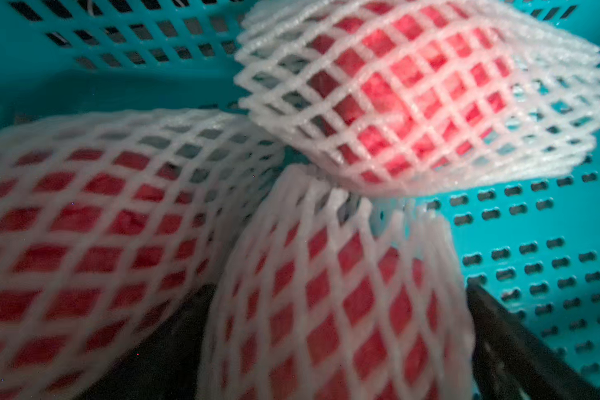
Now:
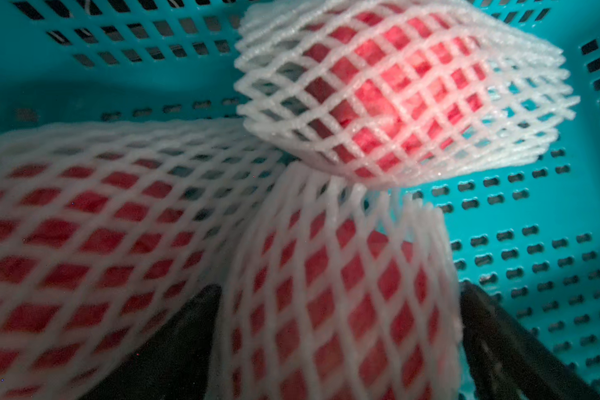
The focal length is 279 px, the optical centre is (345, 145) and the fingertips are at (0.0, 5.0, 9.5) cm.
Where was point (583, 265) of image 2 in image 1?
out of view
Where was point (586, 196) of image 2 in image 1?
out of view
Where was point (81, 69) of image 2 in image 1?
[82, 72]
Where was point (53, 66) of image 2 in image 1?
[53, 69]
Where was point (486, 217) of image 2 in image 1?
[508, 229]
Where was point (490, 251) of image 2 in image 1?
[513, 265]
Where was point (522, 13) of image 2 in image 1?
[548, 11]
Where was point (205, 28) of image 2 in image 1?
[211, 28]
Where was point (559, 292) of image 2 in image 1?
[587, 309]
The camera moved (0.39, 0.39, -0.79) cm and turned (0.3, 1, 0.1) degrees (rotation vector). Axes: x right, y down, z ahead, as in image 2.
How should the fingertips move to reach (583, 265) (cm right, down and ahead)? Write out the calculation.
In image 1: out of view, so can't triangulate
Estimated depth ≈ 15.1 cm
Right of the camera ≈ 12.9 cm
Down from the camera ≈ 6.1 cm
From the fingertips = (right, down, depth) - fingertips = (12.9, 6.1, 15.1) - (0.0, 5.0, 9.5) = (12.9, 1.1, 5.6) cm
Between the fingers? no
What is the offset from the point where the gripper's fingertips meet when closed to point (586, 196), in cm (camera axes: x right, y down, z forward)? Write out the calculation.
In image 1: out of view, so can't triangulate
Estimated depth ≈ 15.9 cm
Right of the camera = (x - centre x) * depth / focal length = (586 - 345) * 15.9 / 279 = 13.7 cm
Down from the camera = (y - centre y) * depth / focal length = (196 - 145) * 15.9 / 279 = 2.9 cm
From the fingertips = (right, down, depth) - fingertips = (13.7, 2.9, 15.9) - (0.0, 5.0, 9.5) = (13.7, -2.1, 6.4) cm
Between the fingers? no
